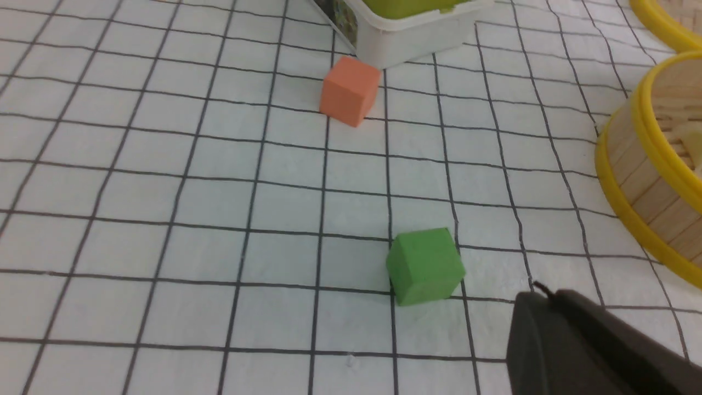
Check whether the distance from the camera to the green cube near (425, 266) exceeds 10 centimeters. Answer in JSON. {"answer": true}
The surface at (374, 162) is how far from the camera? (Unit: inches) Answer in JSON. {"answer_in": 15.1}
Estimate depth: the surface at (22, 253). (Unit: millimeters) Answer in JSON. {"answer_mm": 293}
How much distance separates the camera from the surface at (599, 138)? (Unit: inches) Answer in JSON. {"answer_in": 17.0}
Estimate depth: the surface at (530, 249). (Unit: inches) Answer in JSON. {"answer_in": 14.0}
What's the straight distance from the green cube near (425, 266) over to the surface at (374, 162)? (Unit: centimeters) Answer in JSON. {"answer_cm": 11.8}
